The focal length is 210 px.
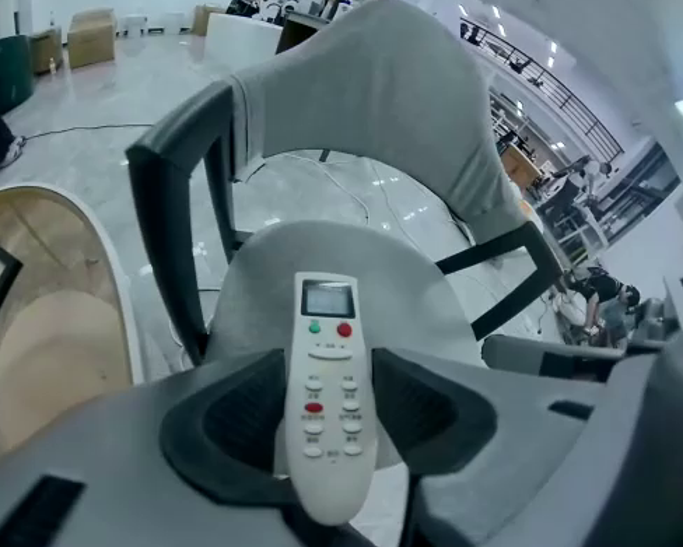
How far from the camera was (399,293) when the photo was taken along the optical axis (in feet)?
1.111

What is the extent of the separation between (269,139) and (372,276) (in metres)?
0.245

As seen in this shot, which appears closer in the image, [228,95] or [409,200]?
[228,95]

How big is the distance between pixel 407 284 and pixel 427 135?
274mm

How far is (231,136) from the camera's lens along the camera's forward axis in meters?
0.147

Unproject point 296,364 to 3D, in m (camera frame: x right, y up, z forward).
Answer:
(-0.022, -0.045, 0.100)

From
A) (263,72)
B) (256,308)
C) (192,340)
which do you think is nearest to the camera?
(263,72)

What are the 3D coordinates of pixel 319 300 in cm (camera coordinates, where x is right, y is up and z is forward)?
(-1.2, -1.4, 11.3)

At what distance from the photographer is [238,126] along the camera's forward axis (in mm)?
147

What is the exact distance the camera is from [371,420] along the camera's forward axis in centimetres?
9.0

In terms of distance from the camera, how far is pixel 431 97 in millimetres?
271

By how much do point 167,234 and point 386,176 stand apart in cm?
159.0

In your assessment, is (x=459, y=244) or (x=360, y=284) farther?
(x=459, y=244)

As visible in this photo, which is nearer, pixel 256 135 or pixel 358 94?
pixel 256 135

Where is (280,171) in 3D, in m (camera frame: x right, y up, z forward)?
(-0.324, 0.544, 1.017)

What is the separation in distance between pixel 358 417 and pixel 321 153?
1.456m

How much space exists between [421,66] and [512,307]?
0.433 m

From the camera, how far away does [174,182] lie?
0.079 m

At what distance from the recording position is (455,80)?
24.7cm

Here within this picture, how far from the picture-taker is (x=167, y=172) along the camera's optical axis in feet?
0.232

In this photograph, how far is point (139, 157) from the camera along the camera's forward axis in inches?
2.27

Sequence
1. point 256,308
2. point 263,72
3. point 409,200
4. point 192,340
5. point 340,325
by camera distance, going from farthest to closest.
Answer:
1. point 409,200
2. point 256,308
3. point 192,340
4. point 263,72
5. point 340,325

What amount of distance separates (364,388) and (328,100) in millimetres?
321
